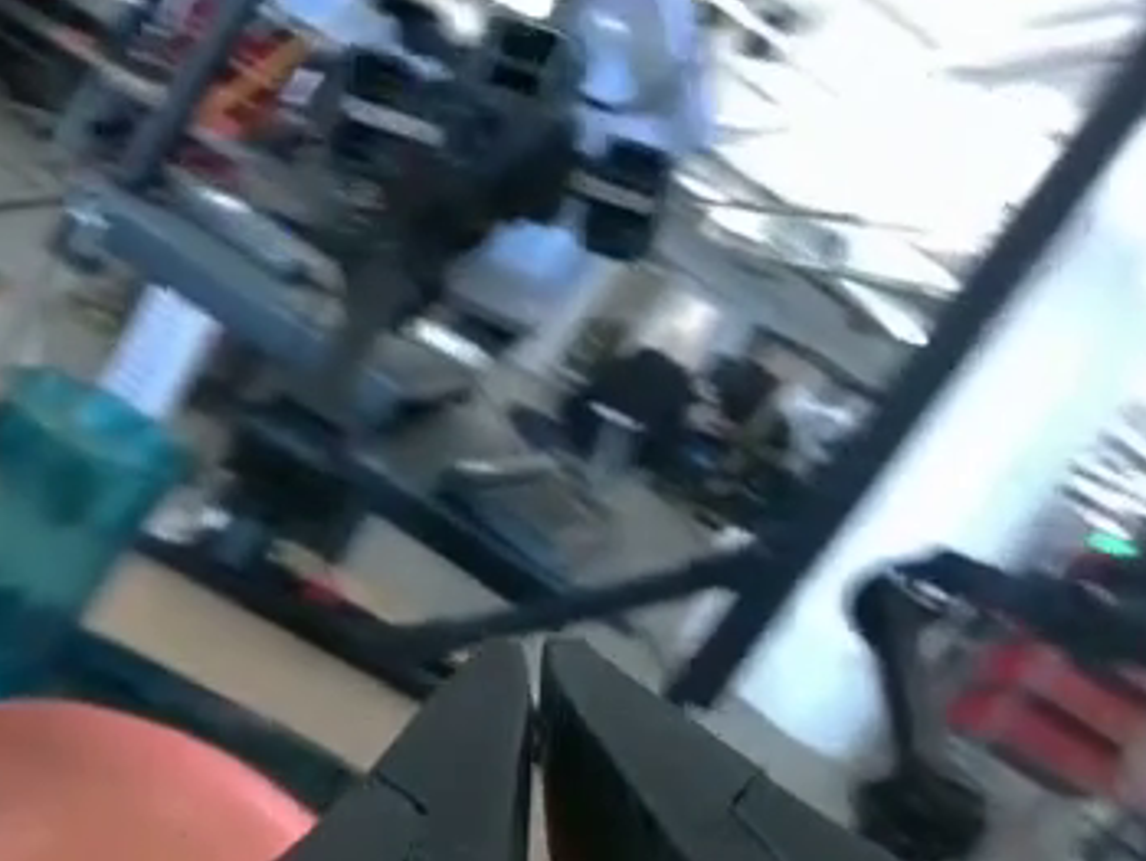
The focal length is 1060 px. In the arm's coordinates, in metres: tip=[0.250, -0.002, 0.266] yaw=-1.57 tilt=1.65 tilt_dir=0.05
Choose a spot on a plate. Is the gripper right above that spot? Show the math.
Plate: pixel (54, 800)
Going straight down, the gripper lands: below the picture
Gap right in the picture ≈ -0.047 m
Gap up in the picture ≈ 0.302 m
Picture right, in the arm's axes = (cos(yaw), sin(yaw)) = (cos(-1.57), sin(-1.57)) = (0.001, -1.000)
Picture up, in the arm's axes = (-sin(yaw), cos(yaw)) = (1.000, 0.001)
Move = gap right × picture right + gap up × picture up = -0.047 × (0.001, -1.000) + 0.302 × (1.000, 0.001) = (0.302, 0.047) m
New position = tip + move = (0.250, -0.002) + (0.302, 0.047) = (0.552, 0.045) m
Length of the move = √(0.302² + 0.047²) = 0.306 m
Lined up (within 0.02 m)? 0.306 ≥ 0.02, so no
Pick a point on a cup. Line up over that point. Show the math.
Cup: pixel (40, 538)
Going straight down, the gripper lands: below the picture
Gap right in the picture ≈ -0.113 m
Gap up in the picture ≈ 0.354 m
Picture right, in the arm's axes = (cos(yaw), sin(yaw)) = (cos(-1.57), sin(-1.57)) = (0.001, -1.000)
Picture up, in the arm's axes = (-sin(yaw), cos(yaw)) = (1.000, 0.001)
Move = gap right × picture right + gap up × picture up = -0.113 × (0.001, -1.000) + 0.354 × (1.000, 0.001) = (0.354, 0.113) m
New position = tip + move = (0.250, -0.002) + (0.354, 0.113) = (0.604, 0.111) m
Length of the move = √(0.354² + 0.113²) = 0.372 m
Lined up to begin with (within 0.02 m)? 0.372 ≥ 0.02, so no
